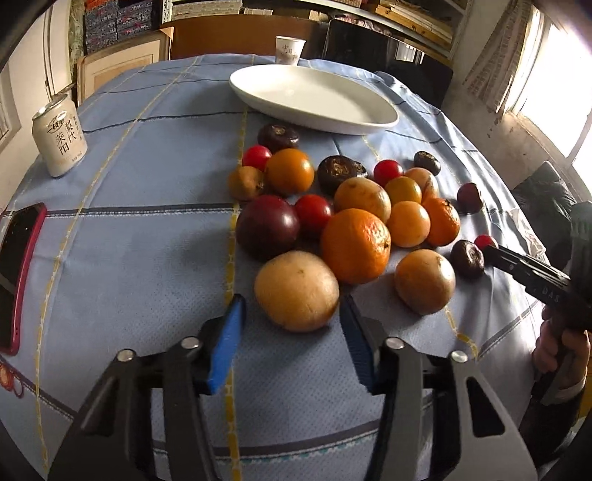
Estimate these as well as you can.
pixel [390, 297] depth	0.144 metres
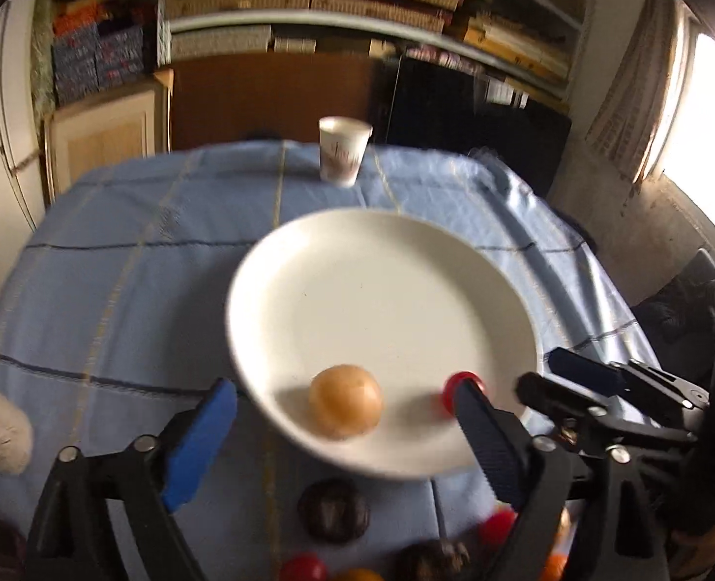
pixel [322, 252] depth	0.285 metres
